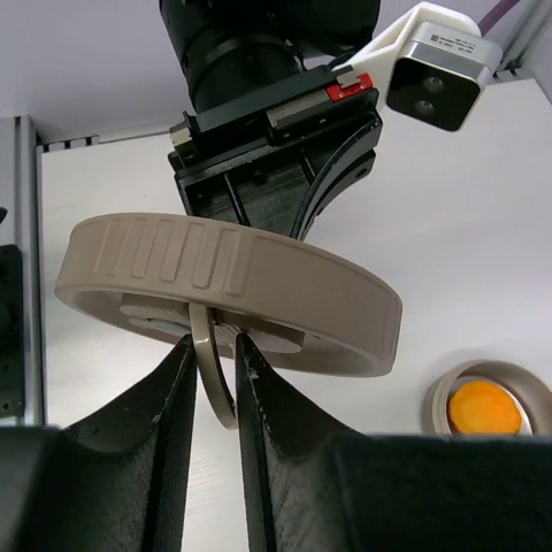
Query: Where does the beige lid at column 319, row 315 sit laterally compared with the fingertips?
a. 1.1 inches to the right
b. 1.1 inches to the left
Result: a. 1.1 inches to the right
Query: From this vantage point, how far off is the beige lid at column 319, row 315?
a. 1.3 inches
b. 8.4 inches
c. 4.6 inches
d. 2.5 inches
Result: c. 4.6 inches
